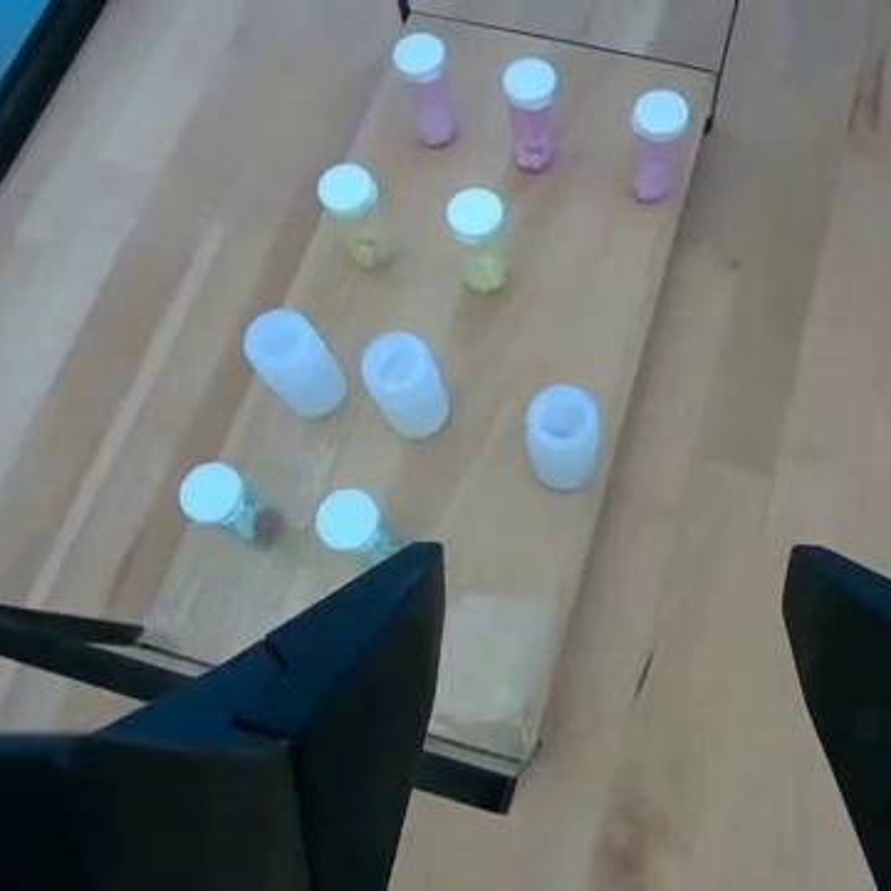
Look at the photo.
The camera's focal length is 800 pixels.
The alignment correction needed for the small pale whitish plastic bottle at (350, 189) in the tool frame is 10.5 centimetres to the left and 4.3 centimetres up.
The fingertips would draw level with the white bottle at (399, 372) after a forward move of 25.4 centimetres.
Measured left/right from the fingertips, the white bottle at (399, 372) sits 7.5 centimetres to the left.
In the gripper's forward direction, the gap from the tips to the small pale whitish plastic bottle at (350, 189) measures 31.1 centimetres.
